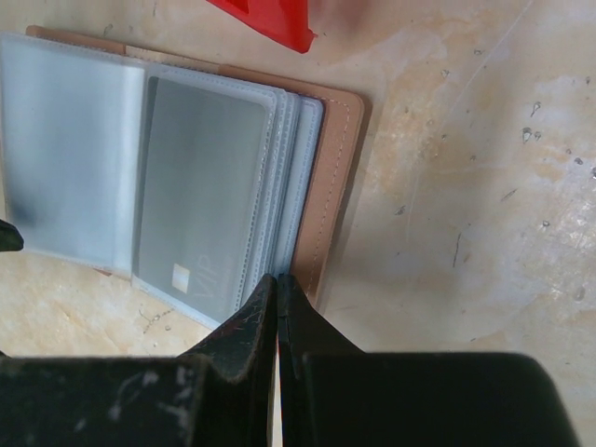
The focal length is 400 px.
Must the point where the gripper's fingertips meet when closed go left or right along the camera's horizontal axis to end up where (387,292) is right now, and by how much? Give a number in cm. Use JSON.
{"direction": "right", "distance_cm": 3.9}

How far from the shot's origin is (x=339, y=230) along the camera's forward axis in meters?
0.146

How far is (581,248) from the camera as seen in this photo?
0.116 metres

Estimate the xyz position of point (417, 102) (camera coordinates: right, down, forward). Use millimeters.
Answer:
(37, -37, 126)

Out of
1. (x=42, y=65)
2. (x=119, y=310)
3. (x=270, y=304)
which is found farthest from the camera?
(x=119, y=310)

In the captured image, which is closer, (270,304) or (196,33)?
(270,304)

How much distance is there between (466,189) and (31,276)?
0.242 m

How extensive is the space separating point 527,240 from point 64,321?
9.43 inches

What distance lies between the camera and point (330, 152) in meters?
0.138

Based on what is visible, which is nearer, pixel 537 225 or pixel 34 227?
pixel 537 225

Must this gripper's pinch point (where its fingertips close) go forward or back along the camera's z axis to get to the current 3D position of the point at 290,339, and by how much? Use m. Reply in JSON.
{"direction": "back", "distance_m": 0.063}

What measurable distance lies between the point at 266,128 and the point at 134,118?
58 millimetres

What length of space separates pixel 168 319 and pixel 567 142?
17.6 cm

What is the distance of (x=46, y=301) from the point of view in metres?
0.236

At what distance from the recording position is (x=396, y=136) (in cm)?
13.1

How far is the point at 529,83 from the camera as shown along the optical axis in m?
0.112

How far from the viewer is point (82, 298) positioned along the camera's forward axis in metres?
0.220

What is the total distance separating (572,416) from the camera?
5.02 inches

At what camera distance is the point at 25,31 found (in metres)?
0.191

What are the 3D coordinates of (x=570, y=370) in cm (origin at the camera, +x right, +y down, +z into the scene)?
(8.4, 4.5, 12.5)

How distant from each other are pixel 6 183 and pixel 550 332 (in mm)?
222

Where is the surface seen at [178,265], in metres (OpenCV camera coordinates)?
(-0.049, 0.017, 0.165)

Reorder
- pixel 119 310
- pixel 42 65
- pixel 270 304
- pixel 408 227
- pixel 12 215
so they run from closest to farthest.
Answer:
pixel 270 304 < pixel 408 227 < pixel 42 65 < pixel 12 215 < pixel 119 310

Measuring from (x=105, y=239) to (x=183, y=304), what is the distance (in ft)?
0.158

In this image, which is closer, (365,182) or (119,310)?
(365,182)

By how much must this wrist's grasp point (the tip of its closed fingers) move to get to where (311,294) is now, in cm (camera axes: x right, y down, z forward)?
(1.2, 0.5, 0.4)

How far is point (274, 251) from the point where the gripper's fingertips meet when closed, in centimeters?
1.1
